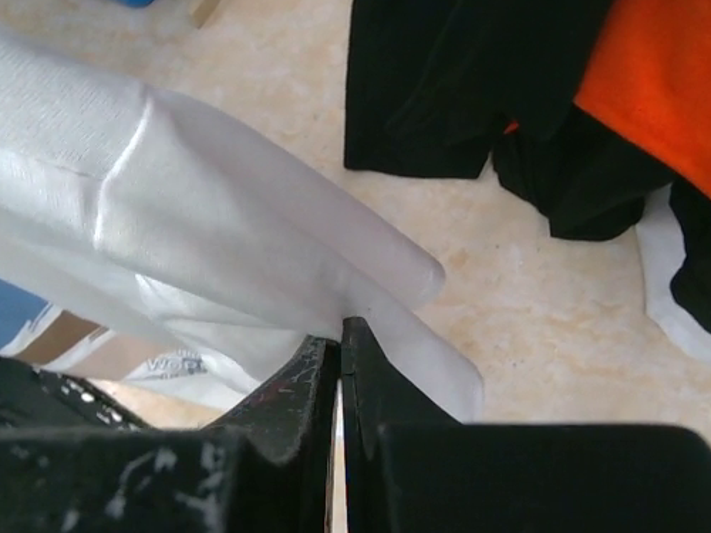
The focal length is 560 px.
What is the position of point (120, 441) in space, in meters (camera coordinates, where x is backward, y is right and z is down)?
(-0.034, -0.014, 0.011)

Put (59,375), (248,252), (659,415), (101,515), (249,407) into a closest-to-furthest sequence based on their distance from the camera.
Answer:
(101,515) → (249,407) → (248,252) → (659,415) → (59,375)

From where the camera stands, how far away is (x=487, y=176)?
54.2 cm

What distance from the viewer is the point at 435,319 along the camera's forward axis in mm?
513

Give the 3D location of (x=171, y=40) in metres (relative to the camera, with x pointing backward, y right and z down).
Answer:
(-0.617, -0.207, -0.255)

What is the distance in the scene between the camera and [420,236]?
53.4 cm

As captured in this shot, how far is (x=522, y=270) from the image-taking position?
51.6 centimetres

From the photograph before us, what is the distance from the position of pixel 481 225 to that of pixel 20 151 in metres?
0.46

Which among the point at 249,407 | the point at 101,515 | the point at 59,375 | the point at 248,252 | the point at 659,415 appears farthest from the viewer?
the point at 59,375

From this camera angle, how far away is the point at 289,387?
0.312ft

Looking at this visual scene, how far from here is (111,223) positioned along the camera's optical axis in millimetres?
123

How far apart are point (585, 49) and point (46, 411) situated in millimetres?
532

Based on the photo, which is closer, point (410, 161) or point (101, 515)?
point (101, 515)

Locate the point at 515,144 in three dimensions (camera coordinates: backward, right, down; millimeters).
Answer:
(-521, 151, -115)

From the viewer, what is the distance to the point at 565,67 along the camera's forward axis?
26.1 cm

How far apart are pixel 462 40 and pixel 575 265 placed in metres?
0.34

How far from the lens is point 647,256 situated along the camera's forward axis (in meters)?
0.50

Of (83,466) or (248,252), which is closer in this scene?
(83,466)

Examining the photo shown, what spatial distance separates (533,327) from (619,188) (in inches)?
5.75

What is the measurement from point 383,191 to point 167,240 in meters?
0.43

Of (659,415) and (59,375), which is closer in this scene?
(659,415)

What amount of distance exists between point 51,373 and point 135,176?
48.9 centimetres

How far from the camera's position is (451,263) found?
0.52 metres
